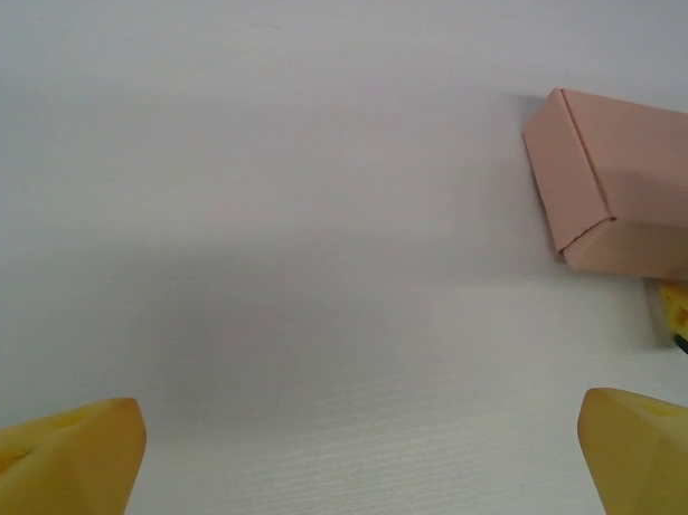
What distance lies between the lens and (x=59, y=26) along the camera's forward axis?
242 mm

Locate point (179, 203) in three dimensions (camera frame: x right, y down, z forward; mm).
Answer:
(-84, -27, 223)

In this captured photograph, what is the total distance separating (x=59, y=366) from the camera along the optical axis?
18.2 cm

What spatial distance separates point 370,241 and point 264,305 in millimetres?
69

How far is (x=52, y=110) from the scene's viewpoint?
0.731 ft

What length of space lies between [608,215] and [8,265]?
28.7cm

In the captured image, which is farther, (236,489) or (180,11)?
(180,11)

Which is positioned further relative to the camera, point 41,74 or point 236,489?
point 41,74

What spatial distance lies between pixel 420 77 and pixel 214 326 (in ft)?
0.71

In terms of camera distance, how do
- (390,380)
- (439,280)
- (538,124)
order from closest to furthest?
(390,380)
(439,280)
(538,124)

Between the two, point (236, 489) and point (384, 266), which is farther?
point (384, 266)

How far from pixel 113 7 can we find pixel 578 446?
14.22 inches

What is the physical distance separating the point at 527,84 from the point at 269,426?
30.2cm

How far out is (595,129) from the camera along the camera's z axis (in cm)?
25.1

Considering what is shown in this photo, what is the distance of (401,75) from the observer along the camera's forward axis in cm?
29.8

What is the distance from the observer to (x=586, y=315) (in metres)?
0.26

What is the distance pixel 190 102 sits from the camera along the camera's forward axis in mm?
246

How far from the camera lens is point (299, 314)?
218mm

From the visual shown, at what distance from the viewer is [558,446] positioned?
0.748ft

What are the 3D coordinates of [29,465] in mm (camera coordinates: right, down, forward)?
(-48, 32, 66)

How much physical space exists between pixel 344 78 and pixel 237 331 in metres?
0.18

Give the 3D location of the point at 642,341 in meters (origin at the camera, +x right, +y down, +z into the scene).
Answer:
(0.184, 0.052, 0.268)

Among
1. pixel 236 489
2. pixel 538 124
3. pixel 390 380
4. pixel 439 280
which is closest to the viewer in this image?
pixel 236 489
